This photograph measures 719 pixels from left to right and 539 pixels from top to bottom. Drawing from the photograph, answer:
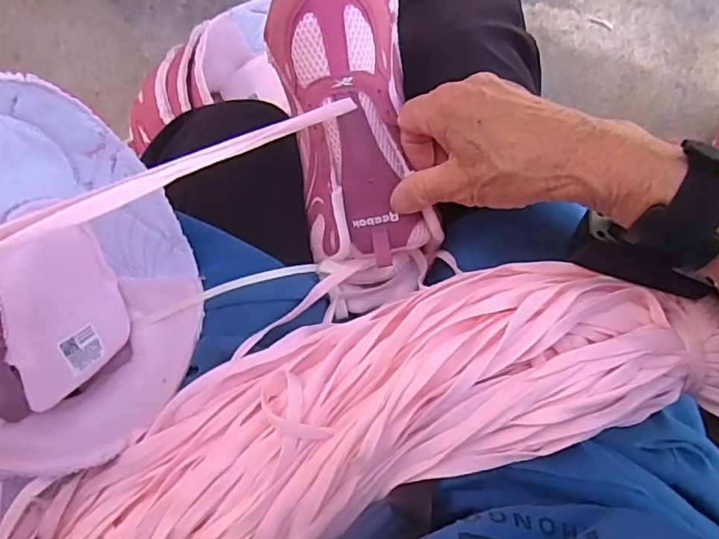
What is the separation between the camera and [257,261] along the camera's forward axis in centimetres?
37.4

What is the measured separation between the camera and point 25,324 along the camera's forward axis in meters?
0.315

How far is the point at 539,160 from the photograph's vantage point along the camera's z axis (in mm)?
270

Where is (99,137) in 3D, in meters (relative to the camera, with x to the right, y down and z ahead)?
(-0.145, -0.074, 0.311)

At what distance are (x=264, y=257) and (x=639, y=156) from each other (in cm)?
22.9

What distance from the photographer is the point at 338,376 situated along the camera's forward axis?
31.6cm

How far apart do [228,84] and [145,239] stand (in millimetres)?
254

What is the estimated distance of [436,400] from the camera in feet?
0.972

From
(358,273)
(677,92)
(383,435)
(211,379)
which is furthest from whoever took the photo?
(677,92)

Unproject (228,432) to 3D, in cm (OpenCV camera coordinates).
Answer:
(-7.5, 9.3, 32.5)

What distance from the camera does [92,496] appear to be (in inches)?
13.17

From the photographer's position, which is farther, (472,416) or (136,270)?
(136,270)

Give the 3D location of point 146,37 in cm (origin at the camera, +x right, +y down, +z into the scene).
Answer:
(-27.7, -30.2, 72.3)

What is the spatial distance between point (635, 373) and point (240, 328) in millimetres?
229

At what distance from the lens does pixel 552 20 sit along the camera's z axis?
28.65 inches

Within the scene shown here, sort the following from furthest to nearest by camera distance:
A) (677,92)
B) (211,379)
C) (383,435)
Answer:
(677,92)
(211,379)
(383,435)

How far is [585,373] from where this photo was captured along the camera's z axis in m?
0.296

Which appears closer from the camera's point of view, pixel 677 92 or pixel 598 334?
pixel 598 334

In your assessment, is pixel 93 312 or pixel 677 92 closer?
pixel 93 312

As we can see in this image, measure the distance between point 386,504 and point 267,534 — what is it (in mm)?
64

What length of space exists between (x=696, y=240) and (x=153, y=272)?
1.024ft

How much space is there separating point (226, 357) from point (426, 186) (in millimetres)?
160

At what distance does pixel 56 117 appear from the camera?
29.6cm
